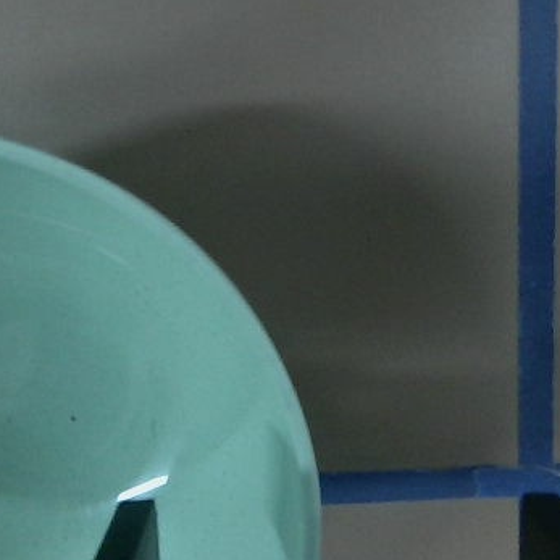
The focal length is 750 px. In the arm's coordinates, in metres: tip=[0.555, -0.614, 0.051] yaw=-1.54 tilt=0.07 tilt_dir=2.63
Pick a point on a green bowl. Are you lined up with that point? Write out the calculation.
Green bowl: pixel (0, 399)
Going straight down, the gripper lands at: (330, 430)
Offset right in the picture ≈ -0.089 m
Offset up in the picture ≈ 0.014 m
Picture right, in the arm's axes = (cos(yaw), sin(yaw)) = (cos(-1.54), sin(-1.54)) = (0.031, -1.000)
Picture up, in the arm's axes = (-sin(yaw), cos(yaw)) = (1.000, 0.031)
Move = offset right × picture right + offset up × picture up = -0.089 × (0.031, -1.000) + 0.014 × (1.000, 0.031) = (0.011, 0.089) m
Target = tip + move = (0.555, -0.614) + (0.011, 0.089) = (0.566, -0.525) m
Length of the move = √(0.011² + 0.089²) = 0.090 m
Lined up (within 0.02 m)? 0.090 ≥ 0.02, so no
